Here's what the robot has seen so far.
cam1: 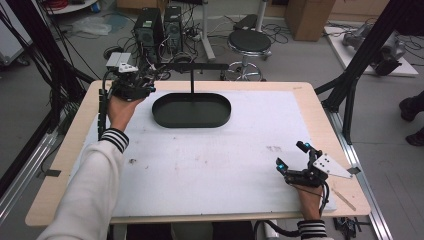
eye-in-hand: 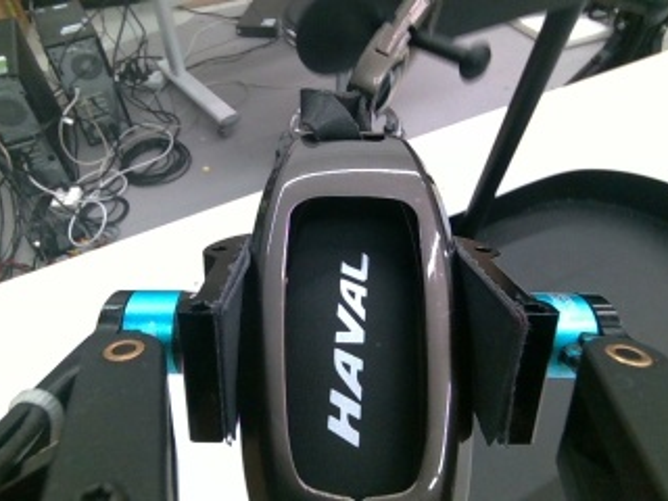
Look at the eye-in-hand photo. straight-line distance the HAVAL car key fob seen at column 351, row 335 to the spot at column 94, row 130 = 157.3 cm
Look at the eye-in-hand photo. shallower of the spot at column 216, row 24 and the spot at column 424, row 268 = the spot at column 424, row 268
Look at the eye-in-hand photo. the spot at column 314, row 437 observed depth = 7.3 cm
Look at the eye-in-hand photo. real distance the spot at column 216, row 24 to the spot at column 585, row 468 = 233.8 cm
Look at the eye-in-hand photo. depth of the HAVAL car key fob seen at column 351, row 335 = 8.0 cm
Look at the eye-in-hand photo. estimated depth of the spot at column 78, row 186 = 127.4 cm
